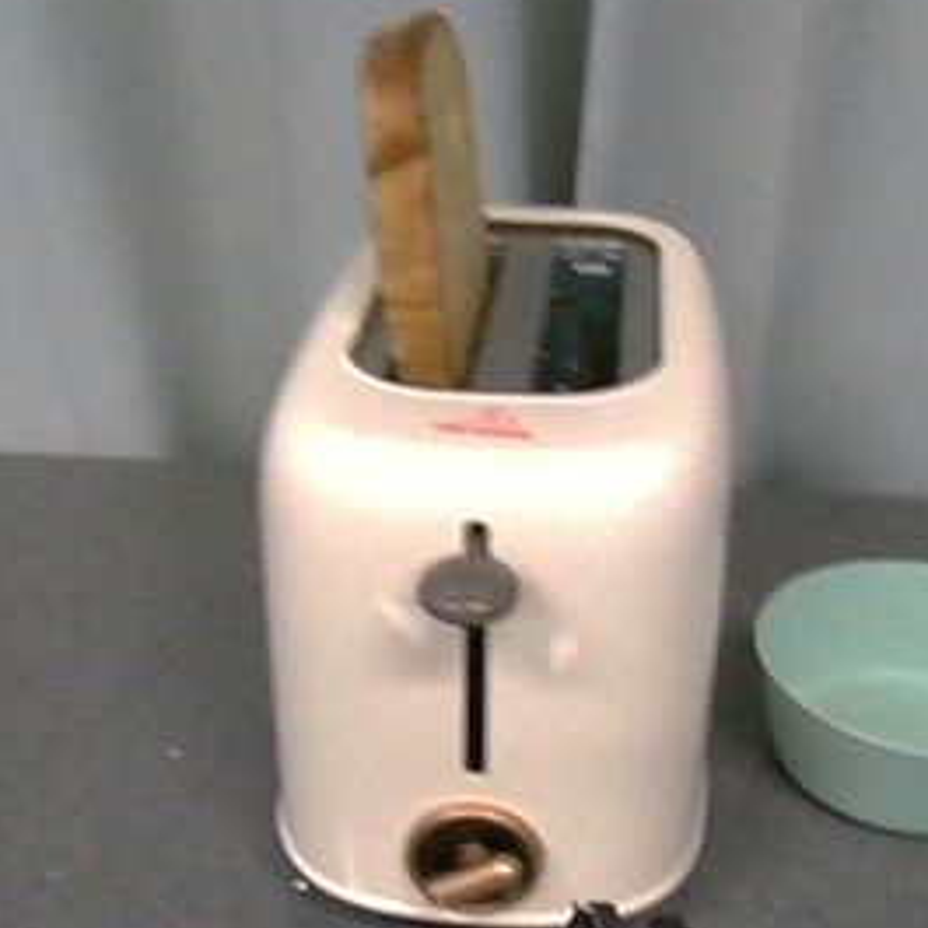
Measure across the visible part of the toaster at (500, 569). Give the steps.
Actual size ~ 12.1 cm
Opposite edges: (264, 569), (723, 569)
Size in pixels = 723 - 264 = 459 px
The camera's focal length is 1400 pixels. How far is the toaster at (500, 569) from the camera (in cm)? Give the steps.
Distance = focal length * actual size / size in pixels = 1400 * 12.1 / 459 = 36.9 cm
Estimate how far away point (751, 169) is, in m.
0.605
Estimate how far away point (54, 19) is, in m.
0.577
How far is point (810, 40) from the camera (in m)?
0.570
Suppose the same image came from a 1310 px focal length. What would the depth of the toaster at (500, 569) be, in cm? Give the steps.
Distance = focal length * actual size / size in pixels = 1310 * 12.1 / 459 = 34.5 cm
